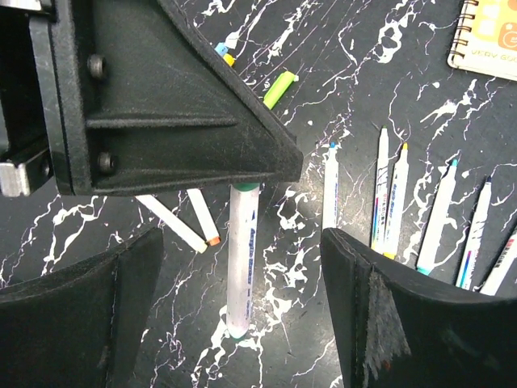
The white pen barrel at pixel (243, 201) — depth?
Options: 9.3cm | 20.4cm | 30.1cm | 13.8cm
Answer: 13.8cm
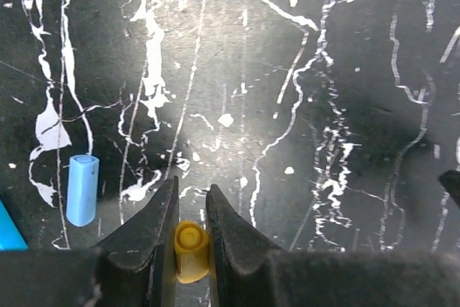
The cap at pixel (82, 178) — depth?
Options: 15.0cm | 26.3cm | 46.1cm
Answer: 15.0cm
